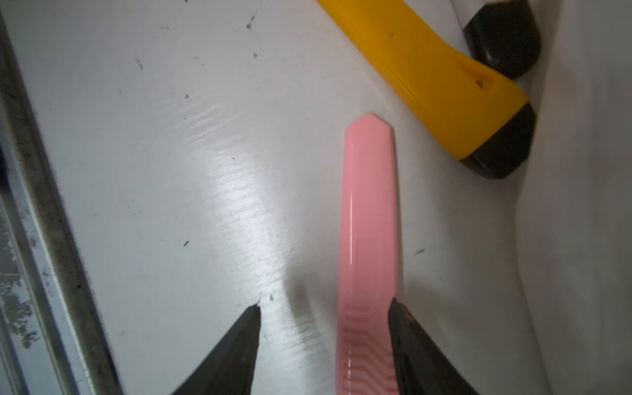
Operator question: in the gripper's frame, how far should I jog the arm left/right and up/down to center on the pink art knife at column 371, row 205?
Right 2.5 cm and up 3.4 cm.
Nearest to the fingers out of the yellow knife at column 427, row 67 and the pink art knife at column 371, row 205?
The pink art knife.
